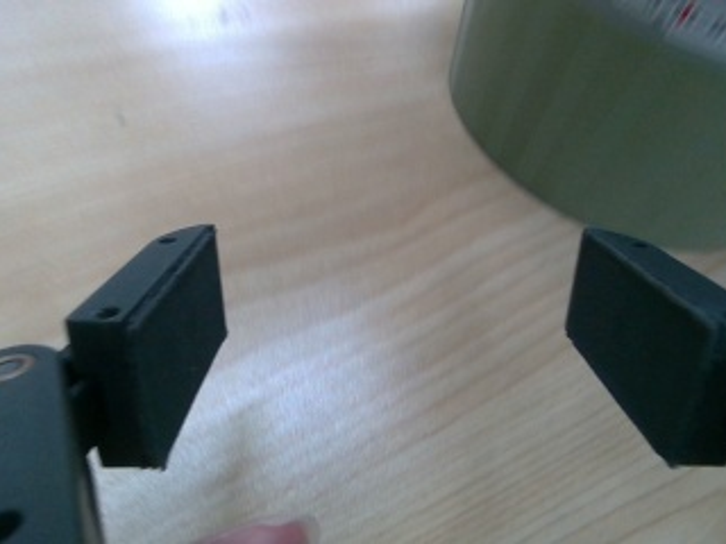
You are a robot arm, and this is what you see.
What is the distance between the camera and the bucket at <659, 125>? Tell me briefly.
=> The estimated depth of the bucket at <659, 125> from the camera is 14.4 cm.
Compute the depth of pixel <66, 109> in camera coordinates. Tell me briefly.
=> The camera is separated from pixel <66, 109> by 18.5 cm.
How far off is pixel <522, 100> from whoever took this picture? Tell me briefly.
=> Pixel <522, 100> sits 17.1 cm from the camera.
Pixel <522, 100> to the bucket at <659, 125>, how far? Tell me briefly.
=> Taking depth into account, pixel <522, 100> and the bucket at <659, 125> are 4.5 cm apart.
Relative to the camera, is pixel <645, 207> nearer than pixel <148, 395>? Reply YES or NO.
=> NO.
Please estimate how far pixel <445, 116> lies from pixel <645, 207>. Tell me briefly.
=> Measured point to point, pixel <445, 116> and pixel <645, 207> are 8.7 cm apart.
